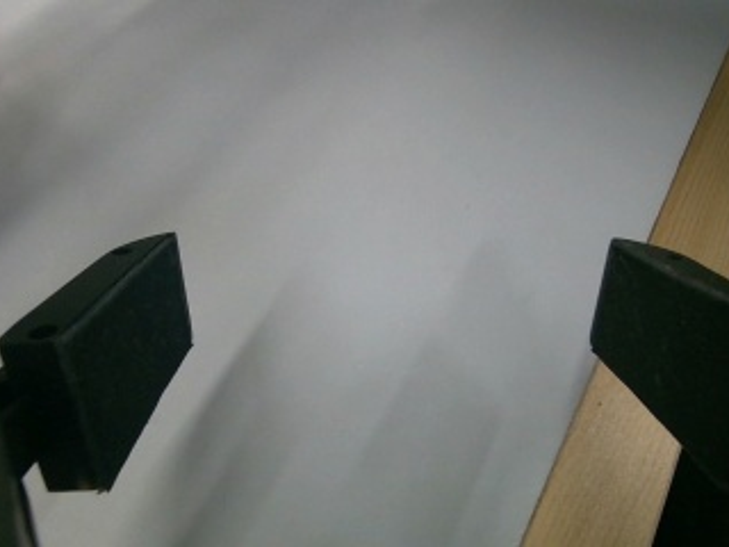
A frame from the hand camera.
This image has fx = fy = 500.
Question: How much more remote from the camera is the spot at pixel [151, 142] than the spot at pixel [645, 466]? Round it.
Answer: Approx. 2 centimeters.

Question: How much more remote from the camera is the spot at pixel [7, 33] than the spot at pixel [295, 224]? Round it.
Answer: Approx. 3 centimeters.

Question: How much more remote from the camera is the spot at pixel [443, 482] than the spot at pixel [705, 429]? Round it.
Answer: Approx. 4 centimeters.

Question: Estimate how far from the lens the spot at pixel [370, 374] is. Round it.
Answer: Approx. 12 centimeters.

